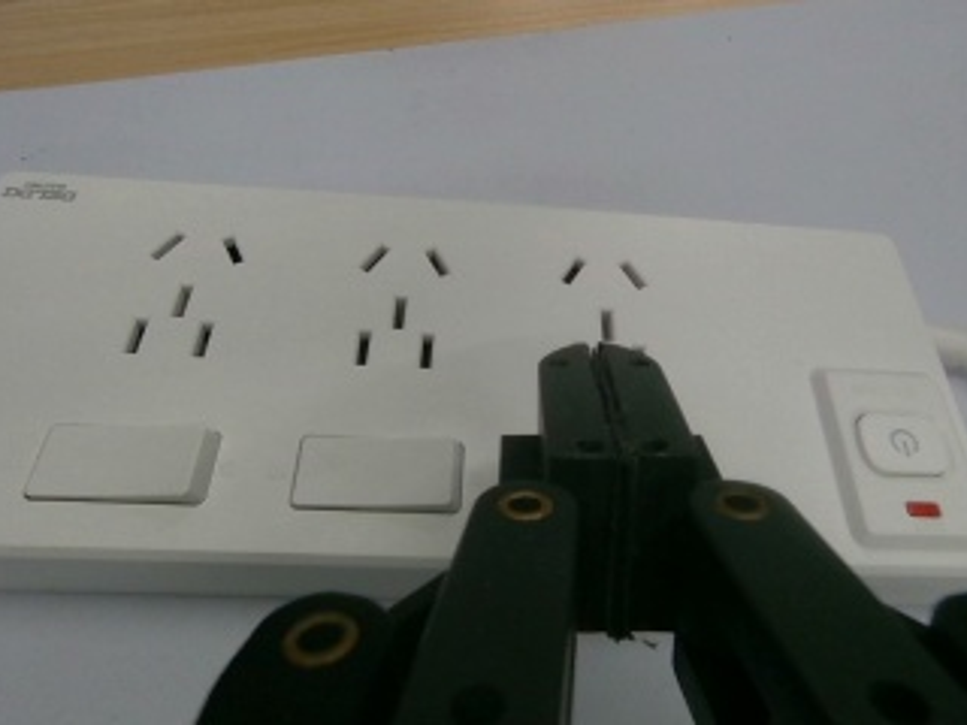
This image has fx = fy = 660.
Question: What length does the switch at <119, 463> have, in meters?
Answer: 0.030 m

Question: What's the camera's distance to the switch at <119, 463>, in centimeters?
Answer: 11.3 cm

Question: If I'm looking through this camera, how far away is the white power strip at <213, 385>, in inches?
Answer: 4.9 in

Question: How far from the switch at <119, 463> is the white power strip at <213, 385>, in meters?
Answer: 0.021 m

